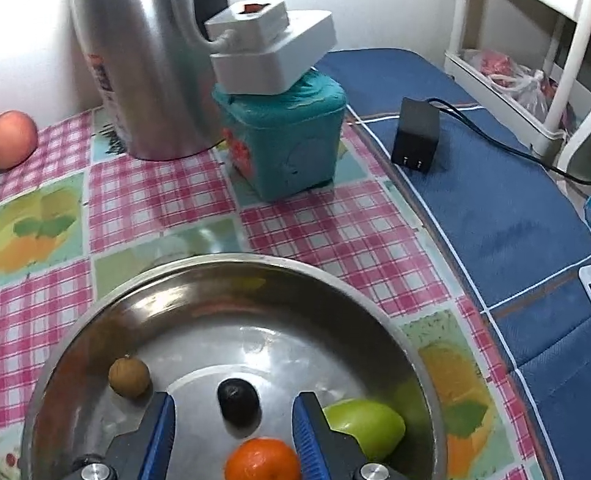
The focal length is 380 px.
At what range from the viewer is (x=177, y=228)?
0.925 feet

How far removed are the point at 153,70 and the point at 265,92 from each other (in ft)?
0.369

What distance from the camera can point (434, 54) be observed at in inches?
21.11

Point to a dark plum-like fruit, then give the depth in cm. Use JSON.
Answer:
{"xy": [237, 400], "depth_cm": 18.3}

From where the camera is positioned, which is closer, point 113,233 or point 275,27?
point 275,27

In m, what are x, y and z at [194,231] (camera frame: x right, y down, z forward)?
(-0.077, -0.007, 0.281)

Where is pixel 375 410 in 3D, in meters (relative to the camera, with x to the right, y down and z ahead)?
(0.043, 0.084, 0.173)

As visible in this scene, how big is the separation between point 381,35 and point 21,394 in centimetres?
60.4

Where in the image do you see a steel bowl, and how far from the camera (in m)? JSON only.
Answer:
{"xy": [86, 352], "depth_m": 0.194}

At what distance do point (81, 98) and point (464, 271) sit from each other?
1.510 feet

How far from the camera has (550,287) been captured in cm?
26.0

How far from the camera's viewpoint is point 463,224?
0.961 ft

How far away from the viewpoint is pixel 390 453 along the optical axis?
16.8 centimetres

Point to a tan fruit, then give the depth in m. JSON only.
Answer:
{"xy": [130, 376], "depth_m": 0.188}

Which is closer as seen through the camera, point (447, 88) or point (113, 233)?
point (113, 233)

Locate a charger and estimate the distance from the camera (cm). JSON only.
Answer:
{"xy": [416, 135], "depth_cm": 30.3}

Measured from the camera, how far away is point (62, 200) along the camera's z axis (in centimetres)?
30.6

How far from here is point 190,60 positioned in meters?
0.278

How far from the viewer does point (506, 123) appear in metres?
0.448

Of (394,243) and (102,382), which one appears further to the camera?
(394,243)

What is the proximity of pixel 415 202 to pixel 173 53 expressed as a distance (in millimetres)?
230
